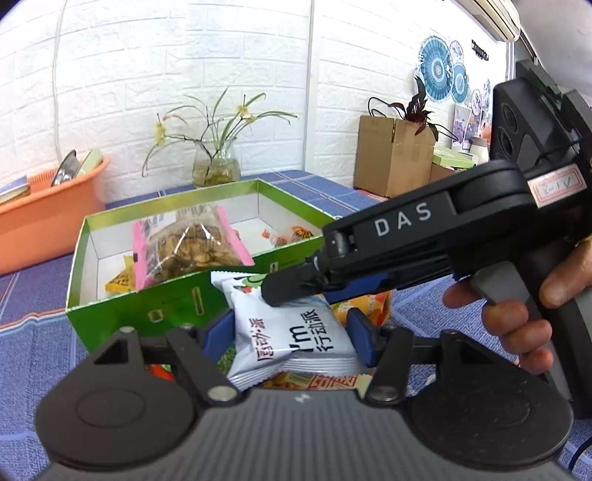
**Question:** How far is it from the point at <437, 326> over to the open green box at <111, 310>? Answer in m. Reply in plain English.
**Answer:** A string stretched from the point at <437, 326> to the open green box at <111, 310> would measure 0.296 metres.

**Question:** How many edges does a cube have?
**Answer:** A cube has twelve edges.

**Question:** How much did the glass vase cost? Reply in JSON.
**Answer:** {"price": null, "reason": "can't tell from the photo"}

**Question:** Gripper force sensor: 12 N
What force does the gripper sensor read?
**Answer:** The gripper force sensor reads 12 N.

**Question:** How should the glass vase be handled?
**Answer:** Gently, keeping it upright.

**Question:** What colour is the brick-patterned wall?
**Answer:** The wall is white.

